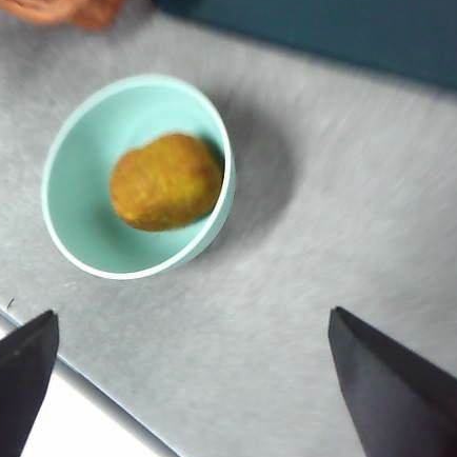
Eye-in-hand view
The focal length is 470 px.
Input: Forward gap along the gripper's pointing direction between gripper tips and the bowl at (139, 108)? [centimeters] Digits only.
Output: 20.5
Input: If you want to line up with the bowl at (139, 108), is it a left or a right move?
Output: left
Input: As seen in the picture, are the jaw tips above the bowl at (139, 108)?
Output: no
